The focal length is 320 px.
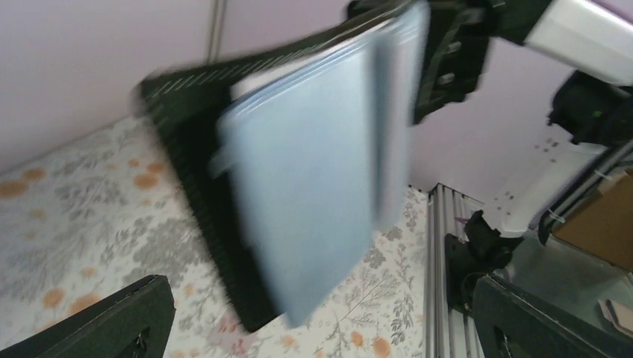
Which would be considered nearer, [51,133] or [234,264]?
[234,264]

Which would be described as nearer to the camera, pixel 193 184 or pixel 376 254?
pixel 193 184

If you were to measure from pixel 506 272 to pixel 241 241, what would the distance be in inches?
29.85

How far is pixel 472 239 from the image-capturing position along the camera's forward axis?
59.1 centimetres

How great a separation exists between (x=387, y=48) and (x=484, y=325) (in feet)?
0.316

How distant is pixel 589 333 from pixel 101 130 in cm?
76.5

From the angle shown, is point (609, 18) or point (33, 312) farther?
point (33, 312)

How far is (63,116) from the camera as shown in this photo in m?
0.550

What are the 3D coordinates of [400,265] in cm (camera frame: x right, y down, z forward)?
(16.0, 17.0, 62.5)

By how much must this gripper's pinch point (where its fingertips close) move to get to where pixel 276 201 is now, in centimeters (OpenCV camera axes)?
(-1.5, -2.7, 0.5)

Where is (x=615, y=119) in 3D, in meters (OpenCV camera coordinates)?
(0.374, -0.073, 0.402)

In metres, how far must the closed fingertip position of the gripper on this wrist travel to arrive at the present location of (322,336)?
0.416

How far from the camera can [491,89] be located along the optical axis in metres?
0.750

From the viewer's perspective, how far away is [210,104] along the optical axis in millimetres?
84

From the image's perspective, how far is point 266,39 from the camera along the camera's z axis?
0.841 meters

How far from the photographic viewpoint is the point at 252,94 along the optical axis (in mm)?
86

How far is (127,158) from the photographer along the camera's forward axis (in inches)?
23.83

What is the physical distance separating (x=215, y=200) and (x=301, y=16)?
2.633ft

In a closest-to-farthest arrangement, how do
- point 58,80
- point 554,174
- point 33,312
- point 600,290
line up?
point 33,312 < point 554,174 < point 58,80 < point 600,290

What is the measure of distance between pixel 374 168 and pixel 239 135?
0.068 metres

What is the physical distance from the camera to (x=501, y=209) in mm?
542

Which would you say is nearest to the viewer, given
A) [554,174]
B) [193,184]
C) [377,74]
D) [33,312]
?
[193,184]

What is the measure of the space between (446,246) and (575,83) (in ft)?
1.306

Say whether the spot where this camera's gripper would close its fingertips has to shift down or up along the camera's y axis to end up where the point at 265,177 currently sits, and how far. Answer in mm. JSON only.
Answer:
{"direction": "up", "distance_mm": 35}

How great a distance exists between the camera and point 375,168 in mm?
136

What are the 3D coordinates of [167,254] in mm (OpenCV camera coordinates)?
(-226, 115, 483)

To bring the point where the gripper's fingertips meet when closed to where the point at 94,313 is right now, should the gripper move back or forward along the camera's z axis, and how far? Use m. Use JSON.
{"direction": "back", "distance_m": 0.024}
